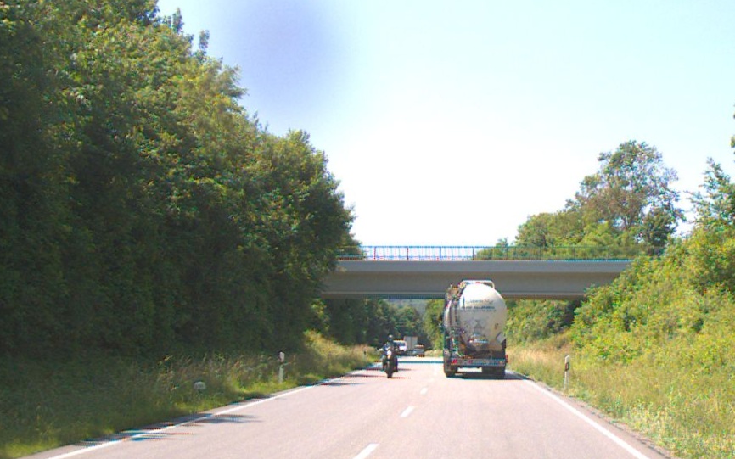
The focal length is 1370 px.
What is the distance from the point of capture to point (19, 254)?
31058mm

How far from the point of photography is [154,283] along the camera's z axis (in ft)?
148

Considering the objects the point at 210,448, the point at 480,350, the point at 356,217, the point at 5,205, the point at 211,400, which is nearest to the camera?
the point at 210,448

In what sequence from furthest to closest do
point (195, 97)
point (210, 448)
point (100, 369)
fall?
point (195, 97), point (100, 369), point (210, 448)

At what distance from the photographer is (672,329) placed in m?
56.5

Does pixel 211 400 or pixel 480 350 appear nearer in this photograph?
pixel 211 400

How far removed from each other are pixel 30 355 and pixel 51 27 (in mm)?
7336

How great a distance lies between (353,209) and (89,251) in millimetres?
44235

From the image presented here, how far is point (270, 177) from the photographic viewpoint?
61853 millimetres

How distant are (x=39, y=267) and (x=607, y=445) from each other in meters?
17.5

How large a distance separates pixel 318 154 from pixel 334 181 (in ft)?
10.5

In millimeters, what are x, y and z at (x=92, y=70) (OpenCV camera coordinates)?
(-6724, -3702, 35304)

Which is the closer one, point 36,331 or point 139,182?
point 36,331

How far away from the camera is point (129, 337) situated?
42.5 metres

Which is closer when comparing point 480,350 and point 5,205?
point 5,205

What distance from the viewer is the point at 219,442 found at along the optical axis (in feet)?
67.5

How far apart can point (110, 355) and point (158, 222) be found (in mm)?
6279

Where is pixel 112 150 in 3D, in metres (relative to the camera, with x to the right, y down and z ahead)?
(-6.57, -1.93, 36.93)

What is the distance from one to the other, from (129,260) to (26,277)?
946 centimetres

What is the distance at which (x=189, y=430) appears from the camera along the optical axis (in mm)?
23585

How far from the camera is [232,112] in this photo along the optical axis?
164ft

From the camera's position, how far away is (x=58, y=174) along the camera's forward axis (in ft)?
108

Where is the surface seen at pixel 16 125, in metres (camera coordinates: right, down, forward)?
(-7.27, -2.02, 29.94)
